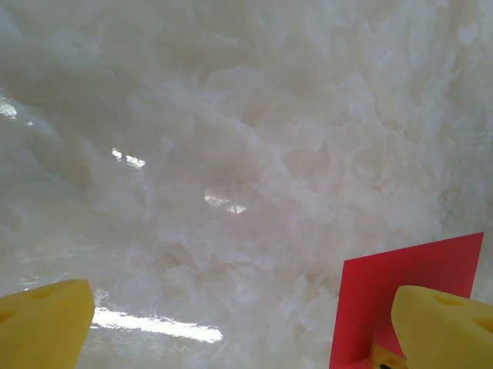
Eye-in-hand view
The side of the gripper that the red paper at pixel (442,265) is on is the right.
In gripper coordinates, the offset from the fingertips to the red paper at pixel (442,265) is 18.3 cm right, 11.4 cm down and 14.9 cm forward.
